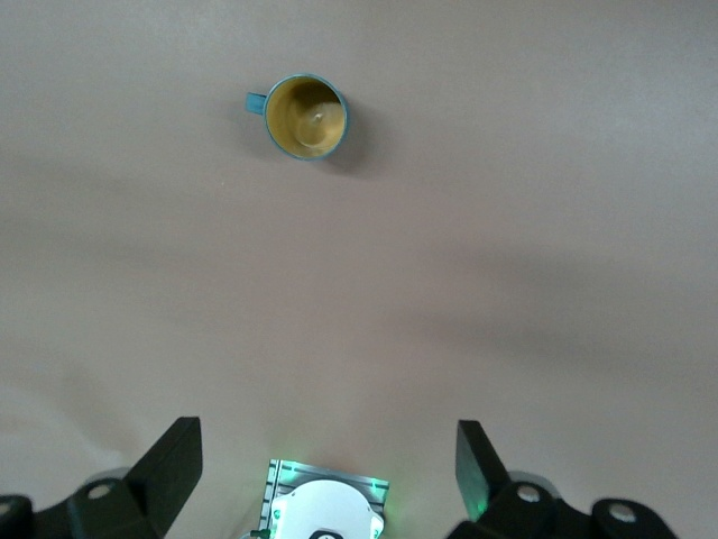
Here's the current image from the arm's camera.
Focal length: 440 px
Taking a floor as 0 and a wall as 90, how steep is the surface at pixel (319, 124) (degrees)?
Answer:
1
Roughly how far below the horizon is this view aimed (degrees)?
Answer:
71
